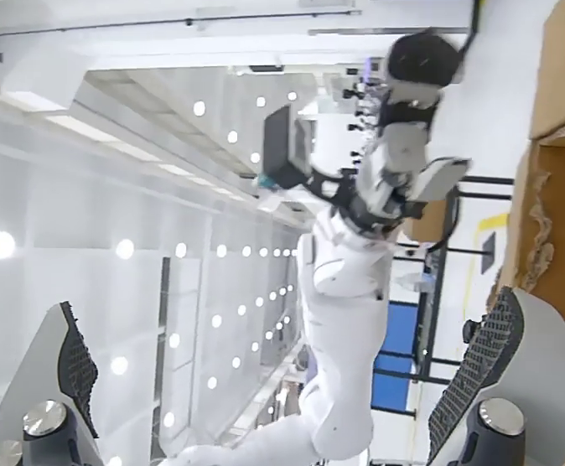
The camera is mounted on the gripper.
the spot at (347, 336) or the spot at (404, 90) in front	The spot at (404, 90).
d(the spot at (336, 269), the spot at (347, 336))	10.8 centimeters.
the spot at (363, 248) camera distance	41.5 centimeters.
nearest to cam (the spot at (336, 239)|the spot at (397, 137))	The spot at (397, 137).
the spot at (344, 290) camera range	46.0 centimeters.
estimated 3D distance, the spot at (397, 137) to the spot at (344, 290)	18.6 centimeters.
